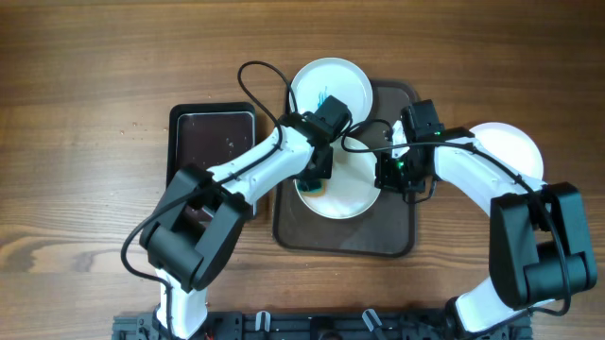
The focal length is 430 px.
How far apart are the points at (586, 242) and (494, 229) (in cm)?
9.3
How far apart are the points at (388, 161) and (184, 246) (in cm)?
46.3
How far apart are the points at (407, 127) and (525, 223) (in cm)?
33.5
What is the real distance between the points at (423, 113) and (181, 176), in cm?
43.9
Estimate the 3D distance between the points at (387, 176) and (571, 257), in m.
0.384
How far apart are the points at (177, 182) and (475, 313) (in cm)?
46.5
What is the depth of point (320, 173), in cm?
81.5
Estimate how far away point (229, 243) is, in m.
0.476
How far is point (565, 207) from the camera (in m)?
0.461
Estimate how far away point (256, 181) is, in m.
0.517
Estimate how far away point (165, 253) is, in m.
0.488
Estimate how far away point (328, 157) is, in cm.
82.0
